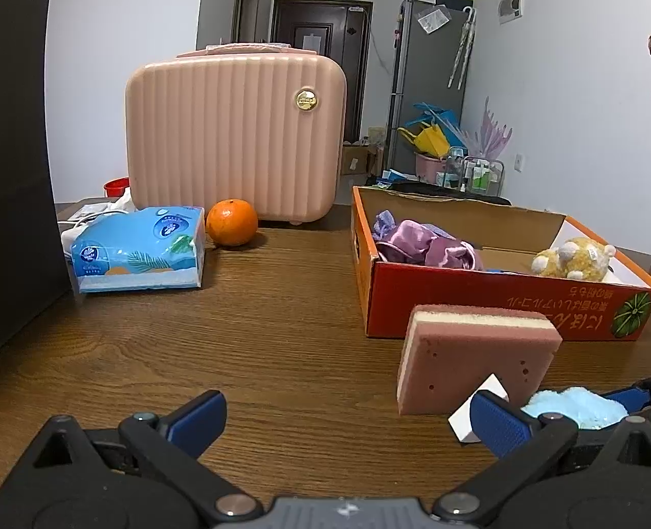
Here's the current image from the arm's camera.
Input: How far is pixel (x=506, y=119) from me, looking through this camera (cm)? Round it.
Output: 190 cm
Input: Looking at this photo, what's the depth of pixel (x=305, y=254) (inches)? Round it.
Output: 18 in
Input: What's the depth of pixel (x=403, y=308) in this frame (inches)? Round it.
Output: 12 in
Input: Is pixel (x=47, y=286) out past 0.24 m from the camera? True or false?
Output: true
